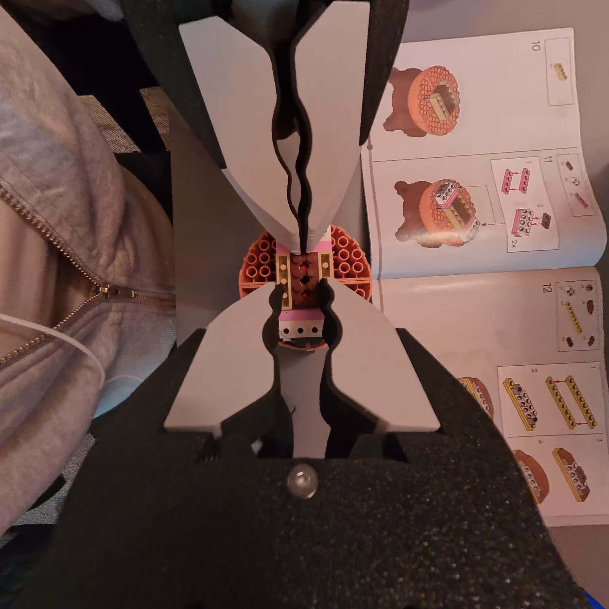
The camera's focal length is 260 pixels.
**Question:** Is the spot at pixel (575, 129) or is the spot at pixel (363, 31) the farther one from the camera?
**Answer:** The spot at pixel (575, 129)

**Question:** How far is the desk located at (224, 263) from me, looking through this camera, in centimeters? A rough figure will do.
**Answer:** 21 cm

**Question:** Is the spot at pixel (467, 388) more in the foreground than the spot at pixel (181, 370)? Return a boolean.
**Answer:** False

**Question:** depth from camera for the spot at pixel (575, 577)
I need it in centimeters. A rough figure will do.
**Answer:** 19 cm

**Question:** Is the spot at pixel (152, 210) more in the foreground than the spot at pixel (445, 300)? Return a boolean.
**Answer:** False

